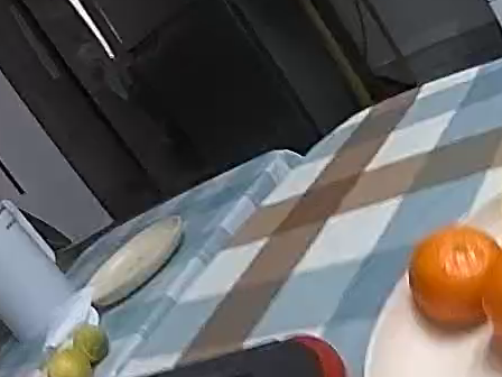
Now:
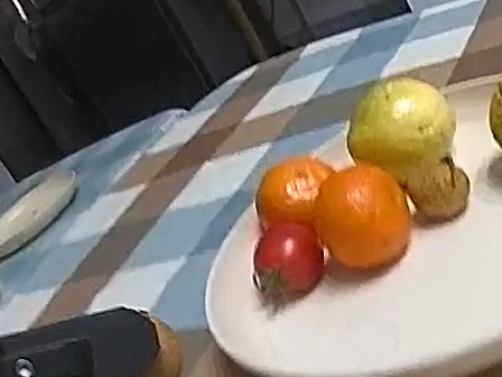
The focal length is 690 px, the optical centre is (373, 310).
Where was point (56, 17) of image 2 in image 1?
[146, 56]
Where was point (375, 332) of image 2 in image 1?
out of view
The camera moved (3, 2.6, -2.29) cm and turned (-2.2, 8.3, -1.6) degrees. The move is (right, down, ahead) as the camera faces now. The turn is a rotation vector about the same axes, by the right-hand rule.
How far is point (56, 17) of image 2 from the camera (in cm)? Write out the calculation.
In image 1: (146, 56)
Lens distortion: too large to triangulate
Depth ≈ 241.7 cm
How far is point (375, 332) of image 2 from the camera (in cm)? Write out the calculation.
In image 1: out of view, so can't triangulate
Depth ≈ 27.5 cm
